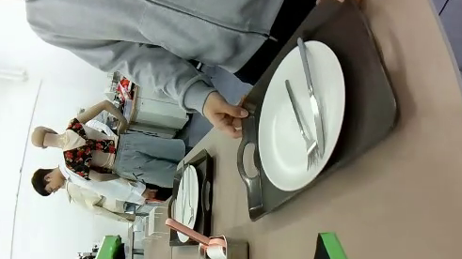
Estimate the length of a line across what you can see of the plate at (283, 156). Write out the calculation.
Real size ≈ 25.4 cm
Opposite edges: (283, 190), (320, 42)
Apparent size = √((320 − 283)² + (190 − 42)²) = 153 px
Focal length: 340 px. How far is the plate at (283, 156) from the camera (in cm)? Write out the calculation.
Distance from the camera = focal length × real size ÷ apparent size = 340 × 25.4 ÷ 153 = 56.4 cm
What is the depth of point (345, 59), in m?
0.494
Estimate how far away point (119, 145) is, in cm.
240.3
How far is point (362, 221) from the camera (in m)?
0.422
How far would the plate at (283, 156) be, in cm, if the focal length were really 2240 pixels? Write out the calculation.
Distance from the camera = focal length × real size ÷ apparent size = 2240 × 25.4 ÷ 153 = 371.9 cm
